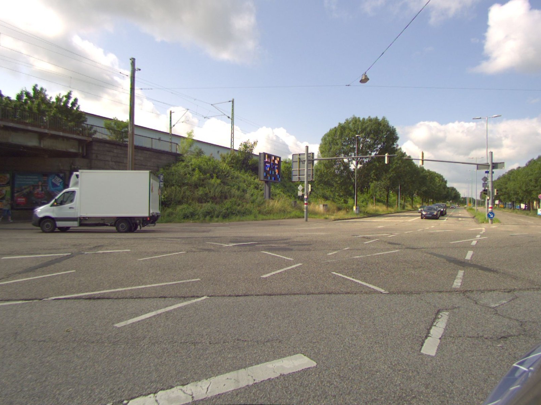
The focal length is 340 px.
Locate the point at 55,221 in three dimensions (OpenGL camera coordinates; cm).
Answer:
(-1069, -90, -1620)

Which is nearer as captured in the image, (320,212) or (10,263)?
(10,263)

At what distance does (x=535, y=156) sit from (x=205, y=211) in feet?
195

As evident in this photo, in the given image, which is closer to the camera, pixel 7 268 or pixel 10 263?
pixel 7 268

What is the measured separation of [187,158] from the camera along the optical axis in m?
33.6

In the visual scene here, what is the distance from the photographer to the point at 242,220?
27.4 metres

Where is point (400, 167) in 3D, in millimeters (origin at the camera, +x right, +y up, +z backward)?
(24455, 6251, -64308)

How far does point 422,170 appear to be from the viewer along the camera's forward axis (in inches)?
3001

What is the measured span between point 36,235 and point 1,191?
13.6 metres

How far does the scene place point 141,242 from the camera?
11327mm

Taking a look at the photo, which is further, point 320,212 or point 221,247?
point 320,212

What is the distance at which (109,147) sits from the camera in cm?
2721

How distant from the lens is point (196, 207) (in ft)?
90.8

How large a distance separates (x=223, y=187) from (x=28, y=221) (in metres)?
16.7

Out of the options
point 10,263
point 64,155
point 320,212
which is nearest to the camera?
point 10,263

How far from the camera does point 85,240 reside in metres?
12.2

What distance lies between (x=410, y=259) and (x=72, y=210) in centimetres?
1551

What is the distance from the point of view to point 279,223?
2566 cm

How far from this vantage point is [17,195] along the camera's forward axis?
24.1 metres

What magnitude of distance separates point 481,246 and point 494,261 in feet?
8.13

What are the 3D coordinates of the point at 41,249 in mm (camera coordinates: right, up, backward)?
(-6684, -1325, -9505)

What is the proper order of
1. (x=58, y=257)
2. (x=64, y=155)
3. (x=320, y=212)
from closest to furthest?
(x=58, y=257) → (x=64, y=155) → (x=320, y=212)

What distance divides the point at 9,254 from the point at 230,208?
20.0 meters
